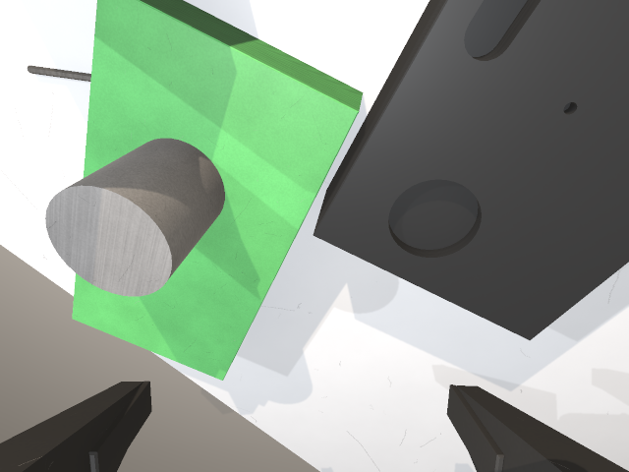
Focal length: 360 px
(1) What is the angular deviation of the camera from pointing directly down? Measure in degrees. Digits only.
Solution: 33
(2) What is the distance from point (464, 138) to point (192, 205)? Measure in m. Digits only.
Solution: 0.11
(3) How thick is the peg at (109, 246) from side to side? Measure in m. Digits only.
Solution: 0.05
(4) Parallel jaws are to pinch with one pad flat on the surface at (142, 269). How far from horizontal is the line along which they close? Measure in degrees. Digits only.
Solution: 90
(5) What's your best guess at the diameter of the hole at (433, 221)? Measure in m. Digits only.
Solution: 0.04
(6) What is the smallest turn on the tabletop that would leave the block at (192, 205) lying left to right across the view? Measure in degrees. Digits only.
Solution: 66
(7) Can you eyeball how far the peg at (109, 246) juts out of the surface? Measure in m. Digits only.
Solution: 0.05
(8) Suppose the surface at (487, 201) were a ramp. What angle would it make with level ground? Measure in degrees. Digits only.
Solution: 0
